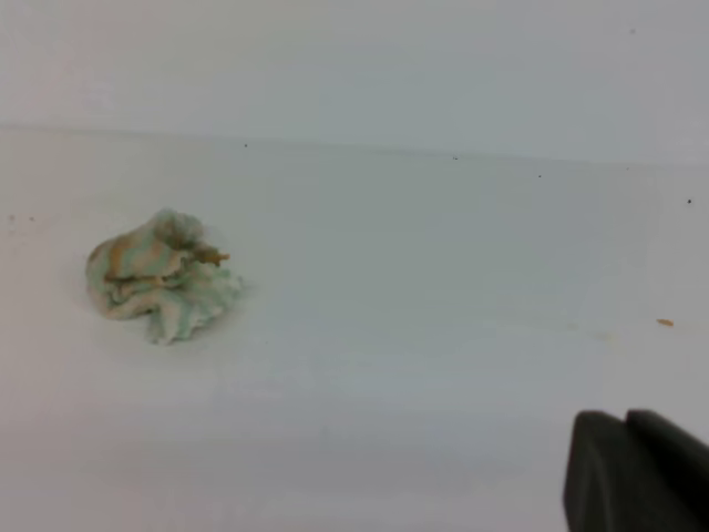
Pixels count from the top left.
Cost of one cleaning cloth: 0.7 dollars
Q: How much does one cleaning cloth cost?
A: One cleaning cloth costs 0.7 dollars.
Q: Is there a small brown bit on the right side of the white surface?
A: Yes, there is a small brown bit on the right side.
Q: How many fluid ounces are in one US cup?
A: There are 8 US fluid ounces in one US cup.
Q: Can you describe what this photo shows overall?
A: A crumpled, striped cloth in pale green, white and orange-brown lies on the left side of a plain white surface. Most of the surface is empty apart from some small dark specks and a little brown bit on the right. The dark tips of a gripper reach in at the bottom right corner.
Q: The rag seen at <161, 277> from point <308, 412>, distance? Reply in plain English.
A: 11.3 cm
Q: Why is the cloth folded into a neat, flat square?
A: It isn't folded neatly; the cloth is crumpled into a loose heap.
